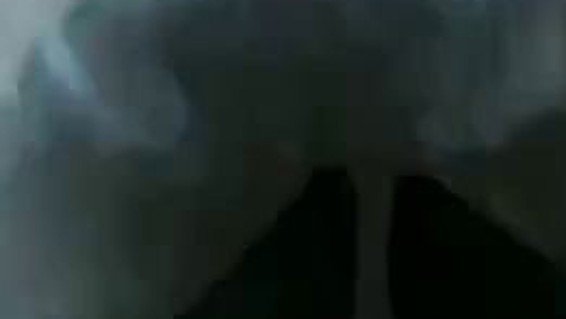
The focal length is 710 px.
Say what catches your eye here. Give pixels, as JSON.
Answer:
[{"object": "bubble wrap", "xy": [367, 155]}]

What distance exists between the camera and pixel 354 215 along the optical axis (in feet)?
0.30

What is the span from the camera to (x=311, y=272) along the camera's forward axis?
72 millimetres

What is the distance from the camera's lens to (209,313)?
0.06 meters

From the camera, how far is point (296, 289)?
68 millimetres

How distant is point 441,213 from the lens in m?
0.09
